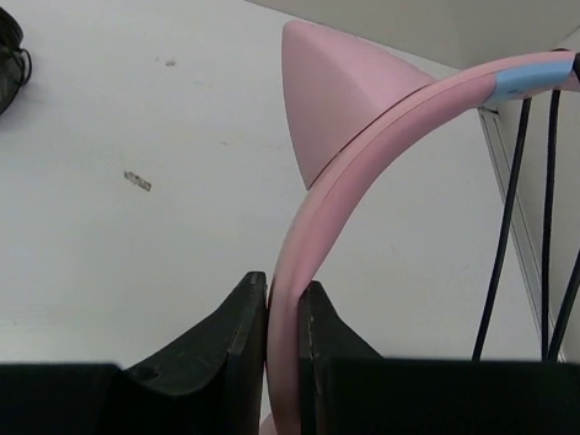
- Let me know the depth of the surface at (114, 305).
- 0.445 metres
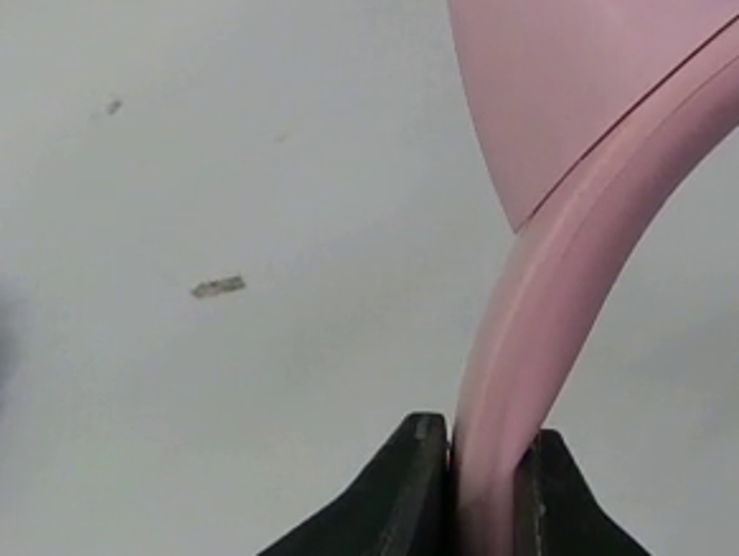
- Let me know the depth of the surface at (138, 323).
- 0.618 metres
